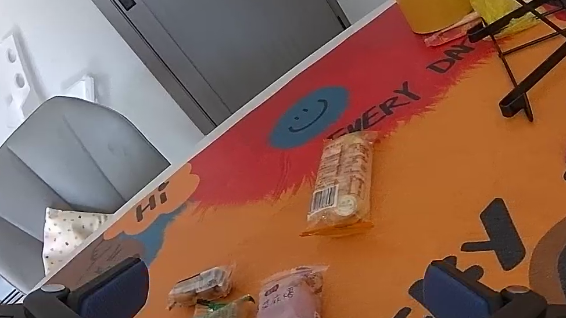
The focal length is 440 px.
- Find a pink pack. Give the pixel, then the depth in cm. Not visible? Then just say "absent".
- <290, 310>, 23 cm
